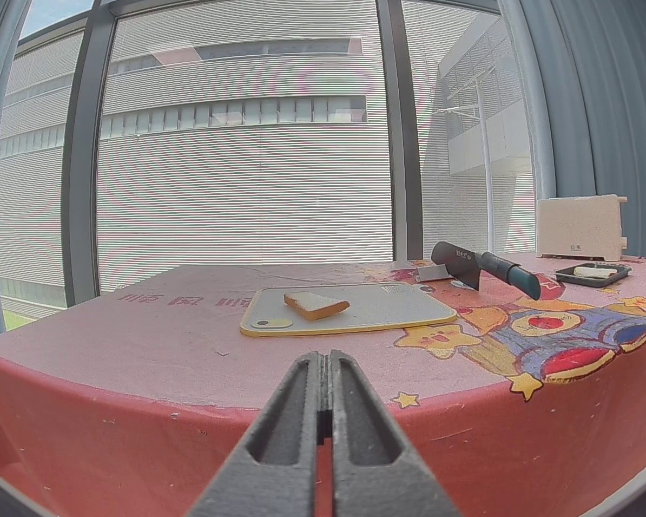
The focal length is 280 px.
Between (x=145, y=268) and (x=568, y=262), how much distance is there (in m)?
1.515

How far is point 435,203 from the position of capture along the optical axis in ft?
3.595

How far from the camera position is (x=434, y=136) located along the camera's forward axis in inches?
41.56

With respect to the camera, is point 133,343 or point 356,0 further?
point 356,0

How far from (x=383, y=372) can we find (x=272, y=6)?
1458 millimetres

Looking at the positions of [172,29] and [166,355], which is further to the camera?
[172,29]

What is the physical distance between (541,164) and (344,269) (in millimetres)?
958

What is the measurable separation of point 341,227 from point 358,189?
0.543ft

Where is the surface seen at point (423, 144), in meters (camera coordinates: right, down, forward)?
(0.416, -0.455, 1.059)

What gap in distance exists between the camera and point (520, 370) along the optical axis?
19.7 cm

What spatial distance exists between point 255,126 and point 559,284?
1.118 meters

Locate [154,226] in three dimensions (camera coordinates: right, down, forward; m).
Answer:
(-0.738, -0.122, 1.122)

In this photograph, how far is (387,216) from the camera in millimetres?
1133

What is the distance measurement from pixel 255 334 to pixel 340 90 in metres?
1.086

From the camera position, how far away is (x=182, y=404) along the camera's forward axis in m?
0.174

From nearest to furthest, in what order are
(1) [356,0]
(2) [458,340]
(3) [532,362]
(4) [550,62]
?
(3) [532,362] < (2) [458,340] < (4) [550,62] < (1) [356,0]

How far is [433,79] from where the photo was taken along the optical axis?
1018mm

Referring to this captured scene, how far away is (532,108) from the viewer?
36.27 inches

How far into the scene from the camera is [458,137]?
3.471 feet

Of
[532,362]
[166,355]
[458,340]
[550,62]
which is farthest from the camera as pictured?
[550,62]

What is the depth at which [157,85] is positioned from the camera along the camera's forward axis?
1024mm

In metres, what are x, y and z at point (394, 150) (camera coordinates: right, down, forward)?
(0.290, -0.425, 1.060)
